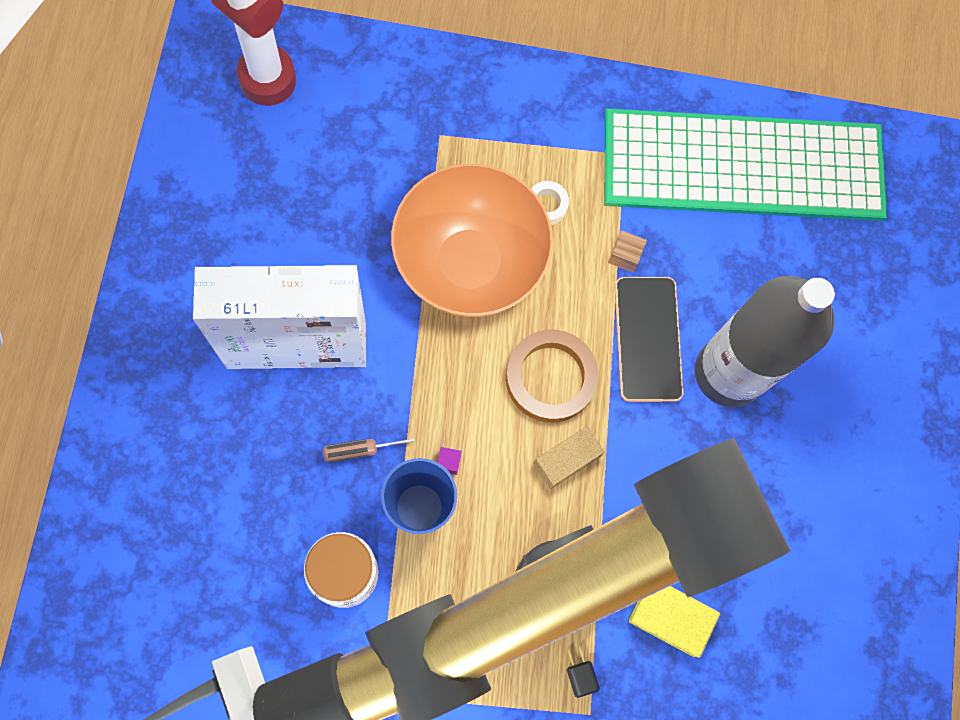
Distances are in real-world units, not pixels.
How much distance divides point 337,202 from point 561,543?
0.538 m

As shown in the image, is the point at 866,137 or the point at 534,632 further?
the point at 866,137

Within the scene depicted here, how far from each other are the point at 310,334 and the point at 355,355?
0.328 feet

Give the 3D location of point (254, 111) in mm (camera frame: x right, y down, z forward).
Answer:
(-286, -315, 1409)

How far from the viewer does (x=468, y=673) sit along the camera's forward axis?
2.897ft

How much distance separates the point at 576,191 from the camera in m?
1.403

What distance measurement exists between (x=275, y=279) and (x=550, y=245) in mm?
339

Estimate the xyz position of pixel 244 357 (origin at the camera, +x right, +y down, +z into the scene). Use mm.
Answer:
(-270, -3, 1274)

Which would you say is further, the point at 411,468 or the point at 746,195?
the point at 746,195

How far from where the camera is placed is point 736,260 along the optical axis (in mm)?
1392

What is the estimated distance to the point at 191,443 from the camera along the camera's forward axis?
4.260ft

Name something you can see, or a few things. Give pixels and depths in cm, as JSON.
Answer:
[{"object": "jar", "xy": [341, 570], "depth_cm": 117.1}, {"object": "box", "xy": [568, 457], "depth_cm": 128.2}]

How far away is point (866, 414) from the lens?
135.0 centimetres

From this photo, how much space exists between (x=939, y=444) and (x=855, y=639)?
26.0cm

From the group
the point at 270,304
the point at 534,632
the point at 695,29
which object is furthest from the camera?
the point at 695,29

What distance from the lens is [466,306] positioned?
133.5 centimetres

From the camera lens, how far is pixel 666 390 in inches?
52.54

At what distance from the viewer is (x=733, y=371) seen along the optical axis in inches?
48.31
